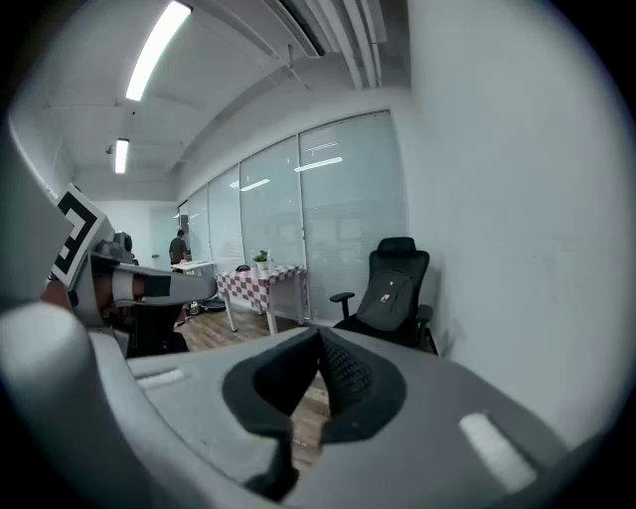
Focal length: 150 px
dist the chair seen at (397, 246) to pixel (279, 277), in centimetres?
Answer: Close to 114.0 centimetres.
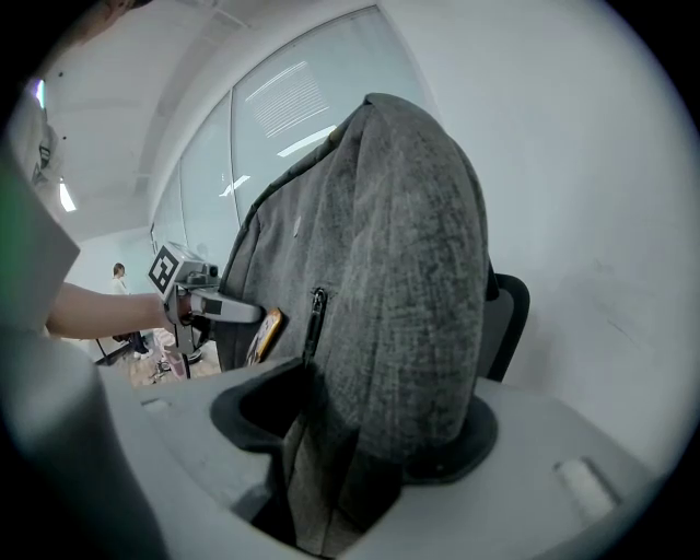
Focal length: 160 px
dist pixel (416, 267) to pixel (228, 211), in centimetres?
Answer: Close to 121.5 centimetres.
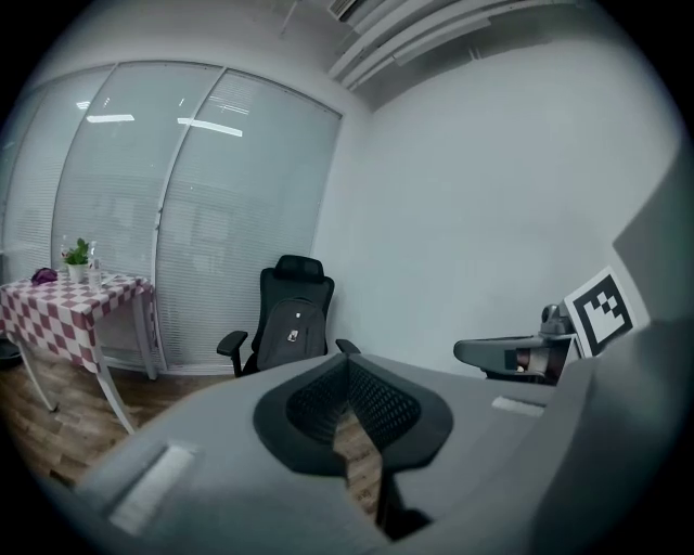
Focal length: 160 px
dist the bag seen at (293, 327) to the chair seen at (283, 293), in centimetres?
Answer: Close to 30.6 centimetres.
